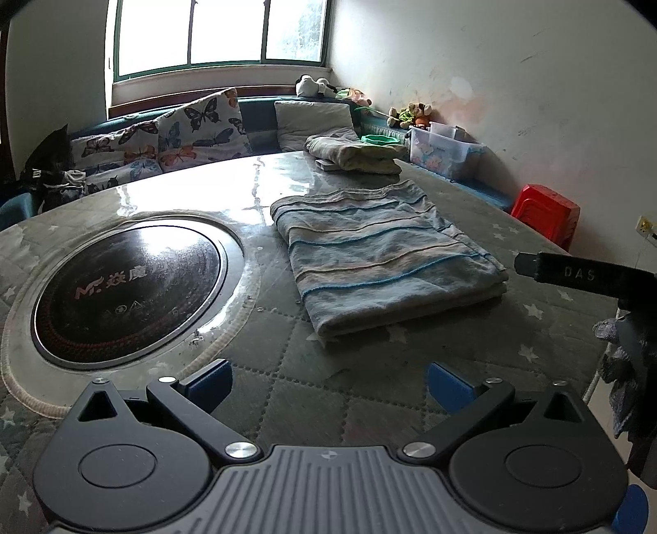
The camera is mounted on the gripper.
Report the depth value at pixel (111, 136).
around 126 cm
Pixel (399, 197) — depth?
around 37 cm
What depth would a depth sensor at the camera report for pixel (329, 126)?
around 193 cm
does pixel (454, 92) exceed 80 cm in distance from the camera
yes
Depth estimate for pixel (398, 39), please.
around 171 cm
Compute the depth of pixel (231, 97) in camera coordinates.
around 157 cm
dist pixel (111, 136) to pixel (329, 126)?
around 145 cm
